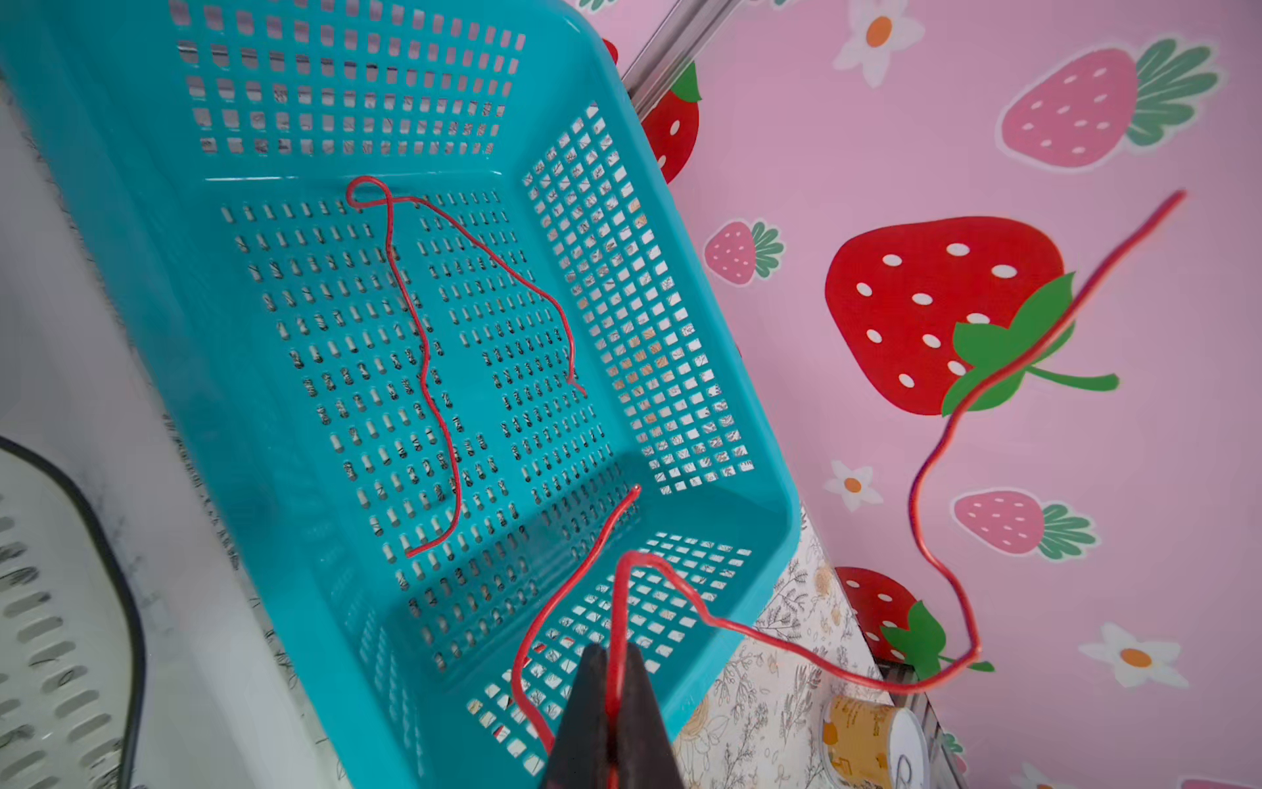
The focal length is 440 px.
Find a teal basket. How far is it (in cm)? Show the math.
Pixel: (208, 119)
Edge pixels: (182, 433), (670, 196)
Size in pixels = √((670 − 182)² + (433 − 196)²) = 543 px
True size ≈ 25.6 cm
Distance from the camera = focal length × true size ÷ size in pixels = 440 × 25.6 ÷ 543 = 20.7 cm
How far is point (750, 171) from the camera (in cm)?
45.4
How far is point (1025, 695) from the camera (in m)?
0.465
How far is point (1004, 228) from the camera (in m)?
0.342
